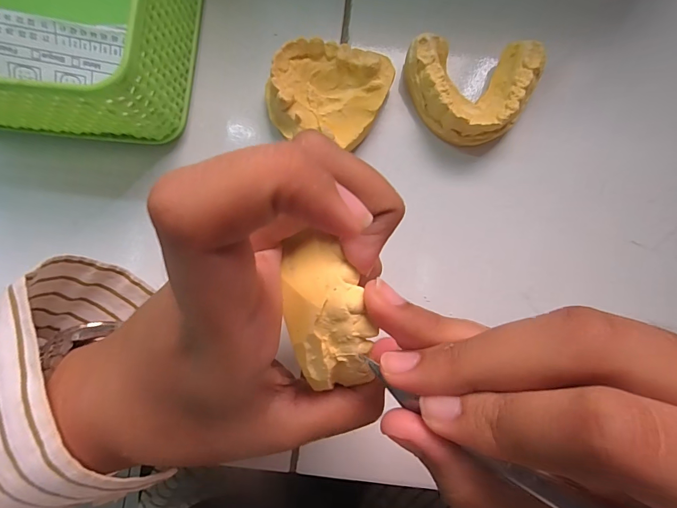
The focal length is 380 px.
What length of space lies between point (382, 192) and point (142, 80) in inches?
5.02

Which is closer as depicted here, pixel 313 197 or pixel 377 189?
pixel 313 197

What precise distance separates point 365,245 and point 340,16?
17.4 cm

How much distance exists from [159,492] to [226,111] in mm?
373

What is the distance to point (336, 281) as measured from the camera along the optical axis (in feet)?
0.358

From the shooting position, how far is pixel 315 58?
0.665 ft

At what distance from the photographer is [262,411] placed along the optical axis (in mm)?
116

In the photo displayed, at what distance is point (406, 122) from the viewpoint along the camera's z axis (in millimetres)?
214

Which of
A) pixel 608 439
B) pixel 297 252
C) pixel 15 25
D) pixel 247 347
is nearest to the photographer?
pixel 608 439

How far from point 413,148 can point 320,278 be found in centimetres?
13.1

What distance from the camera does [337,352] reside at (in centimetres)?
11.2

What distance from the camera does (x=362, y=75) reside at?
7.99 inches

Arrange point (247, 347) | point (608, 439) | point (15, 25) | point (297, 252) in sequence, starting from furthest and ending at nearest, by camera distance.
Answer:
point (15, 25)
point (297, 252)
point (247, 347)
point (608, 439)

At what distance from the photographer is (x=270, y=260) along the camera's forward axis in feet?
0.330

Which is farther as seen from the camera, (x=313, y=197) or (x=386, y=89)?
(x=386, y=89)

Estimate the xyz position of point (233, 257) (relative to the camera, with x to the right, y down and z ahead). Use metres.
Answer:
(-0.021, 0.001, 0.076)

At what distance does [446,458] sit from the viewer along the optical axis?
0.311ft

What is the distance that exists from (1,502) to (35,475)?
0.021m

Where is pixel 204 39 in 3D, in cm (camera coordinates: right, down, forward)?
(-7.6, -12.1, 21.4)

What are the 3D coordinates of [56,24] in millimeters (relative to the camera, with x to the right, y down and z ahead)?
(-138, -113, 186)

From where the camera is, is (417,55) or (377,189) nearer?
(377,189)

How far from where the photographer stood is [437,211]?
8.36 inches

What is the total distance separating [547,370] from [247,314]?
6.8cm
